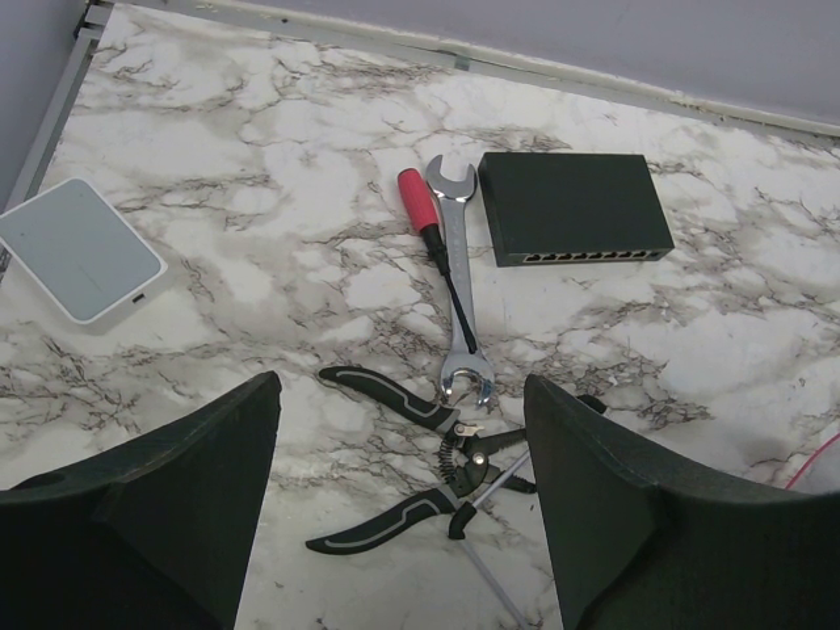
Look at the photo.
Question: The wrench seen at (453, 196), relative to the gripper: left side or right side? Answer in JSON.
Answer: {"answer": "right"}

Question: How far ahead along the tool axis is the wrench seen at (453, 196) from the TCP, in inches? Answer in JSON.
Answer: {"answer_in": 11.3}

